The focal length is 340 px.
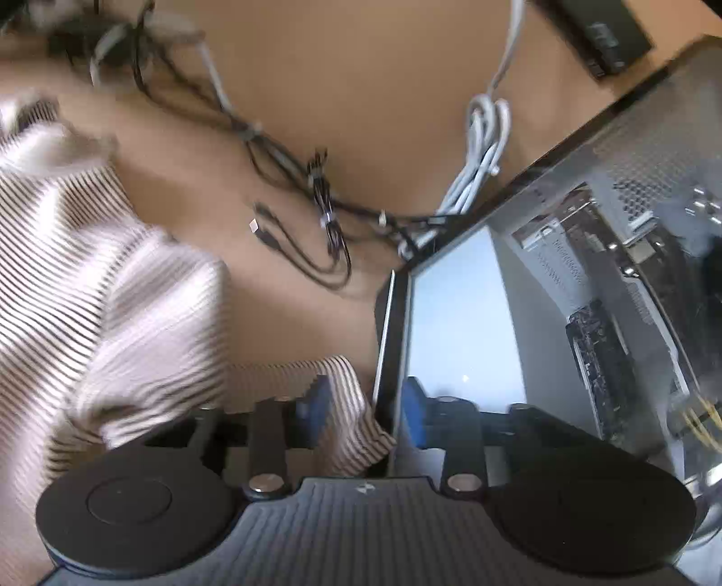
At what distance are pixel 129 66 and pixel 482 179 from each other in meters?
0.351

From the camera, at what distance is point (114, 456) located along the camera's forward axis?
5.3 cm

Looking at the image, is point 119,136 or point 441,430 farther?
point 119,136

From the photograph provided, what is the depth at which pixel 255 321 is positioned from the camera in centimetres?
21.0

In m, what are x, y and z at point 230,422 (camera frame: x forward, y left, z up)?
(0.081, 0.036, -0.031)

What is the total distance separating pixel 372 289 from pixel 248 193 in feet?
0.456

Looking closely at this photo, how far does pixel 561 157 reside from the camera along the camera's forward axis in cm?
19.4

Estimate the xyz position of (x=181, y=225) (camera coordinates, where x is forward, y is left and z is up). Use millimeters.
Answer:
(202, 127, 55)

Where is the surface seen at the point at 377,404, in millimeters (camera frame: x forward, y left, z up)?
(213, -7, -65)

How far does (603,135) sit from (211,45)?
1.121ft

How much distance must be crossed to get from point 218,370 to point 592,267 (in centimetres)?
24.2

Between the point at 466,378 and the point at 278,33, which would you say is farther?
the point at 278,33

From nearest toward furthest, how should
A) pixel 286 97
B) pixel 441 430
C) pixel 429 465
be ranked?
pixel 441 430
pixel 429 465
pixel 286 97

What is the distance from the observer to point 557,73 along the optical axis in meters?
0.208

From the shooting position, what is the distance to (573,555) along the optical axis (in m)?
0.034

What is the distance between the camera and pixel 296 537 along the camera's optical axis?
4.4 centimetres

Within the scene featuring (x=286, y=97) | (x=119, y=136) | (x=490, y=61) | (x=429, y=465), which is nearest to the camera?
(x=429, y=465)

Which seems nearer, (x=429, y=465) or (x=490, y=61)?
(x=429, y=465)

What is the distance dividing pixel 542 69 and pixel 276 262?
0.931 ft

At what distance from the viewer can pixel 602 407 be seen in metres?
0.217

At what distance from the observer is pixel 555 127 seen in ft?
0.801

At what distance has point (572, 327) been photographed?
280 mm

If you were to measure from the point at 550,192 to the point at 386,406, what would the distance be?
0.195 m
